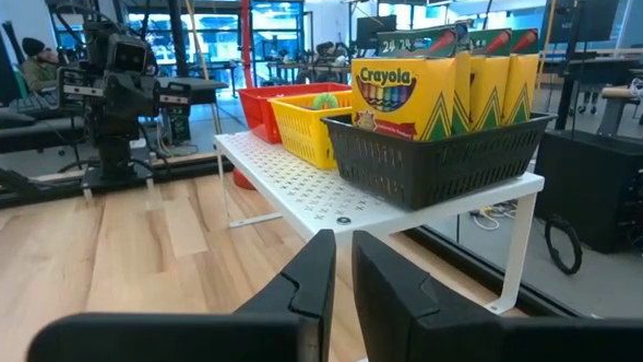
need distance pixel 357,269 to the black bin seen at 438,158
Options: 1.7 inches | 10.8 inches | 3.1 inches | 5.8 inches
5.8 inches
What distance is the black bin seen at 438,158 from the camera at?
Options: 20.0 inches | 8.8 inches | 13.3 inches | 5.8 inches
8.8 inches
How far from the camera would you say pixel 357,269 is?
Options: 3.8 inches | 1.8 inches | 2.6 inches | 5.5 inches
3.8 inches
i need the depth for pixel 283,177
Options: 5.7 inches | 1.2 inches | 12.5 inches | 2.6 inches
12.5 inches
what's the real distance pixel 264,270 to pixel 319,18
Options: 109.8 inches | 64.3 inches | 37.7 inches | 187.6 inches
187.6 inches
How much farther off is pixel 319,18 than pixel 591,208?
Options: 18.0 inches | 57.6 inches | 32.2 inches | 102.9 inches
102.9 inches
